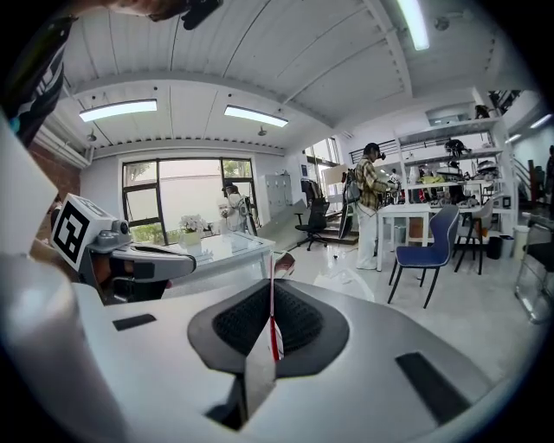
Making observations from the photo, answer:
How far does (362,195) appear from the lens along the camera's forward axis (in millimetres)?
1334

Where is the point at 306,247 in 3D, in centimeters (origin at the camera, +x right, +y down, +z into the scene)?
(71.0, 66.6, 271.7)

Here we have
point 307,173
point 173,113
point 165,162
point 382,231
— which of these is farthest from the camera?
point 307,173

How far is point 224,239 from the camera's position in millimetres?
842

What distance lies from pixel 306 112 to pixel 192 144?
106.84 inches

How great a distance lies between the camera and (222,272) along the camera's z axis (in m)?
0.470

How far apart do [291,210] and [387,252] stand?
2.592m

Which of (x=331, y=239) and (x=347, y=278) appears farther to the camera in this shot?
(x=331, y=239)

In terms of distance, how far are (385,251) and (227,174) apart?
4.116m

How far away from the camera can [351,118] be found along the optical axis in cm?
236.9

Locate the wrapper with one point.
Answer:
(273, 327)

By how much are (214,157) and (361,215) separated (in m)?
3.749

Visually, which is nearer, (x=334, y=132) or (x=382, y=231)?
(x=382, y=231)

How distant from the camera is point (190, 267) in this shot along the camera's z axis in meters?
0.151

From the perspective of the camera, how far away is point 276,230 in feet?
10.816

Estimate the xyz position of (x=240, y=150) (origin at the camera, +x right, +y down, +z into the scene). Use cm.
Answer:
(-96.2, -190.4, 352.7)

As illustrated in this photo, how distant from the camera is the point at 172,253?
15.6 centimetres

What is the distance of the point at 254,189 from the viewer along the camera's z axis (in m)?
4.044
